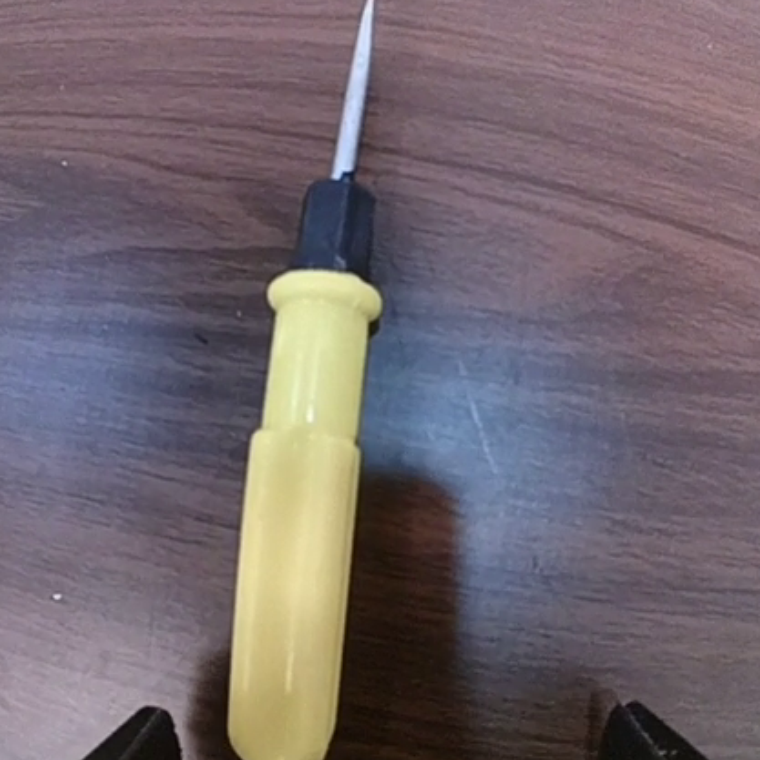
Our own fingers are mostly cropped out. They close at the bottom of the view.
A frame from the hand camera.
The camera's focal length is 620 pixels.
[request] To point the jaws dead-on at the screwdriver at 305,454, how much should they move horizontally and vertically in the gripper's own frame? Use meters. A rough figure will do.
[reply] 0.01 meters to the left / 0.05 meters up
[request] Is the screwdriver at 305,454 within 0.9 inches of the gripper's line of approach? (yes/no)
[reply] No
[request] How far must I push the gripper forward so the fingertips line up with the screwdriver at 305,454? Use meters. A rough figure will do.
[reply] Approximately 0.02 meters
